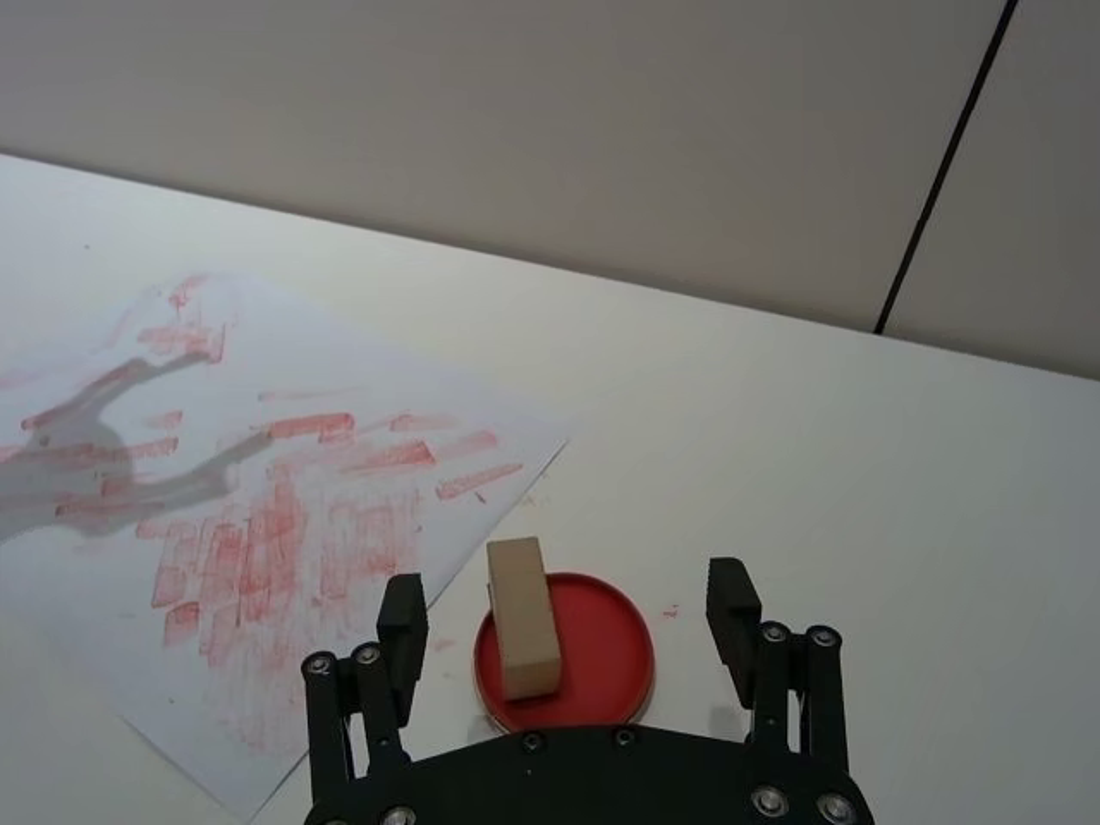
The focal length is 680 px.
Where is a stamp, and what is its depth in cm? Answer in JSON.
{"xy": [519, 616], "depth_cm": 21.2}
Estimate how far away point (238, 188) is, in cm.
51.2
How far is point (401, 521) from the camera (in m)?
0.29
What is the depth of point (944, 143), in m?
0.32
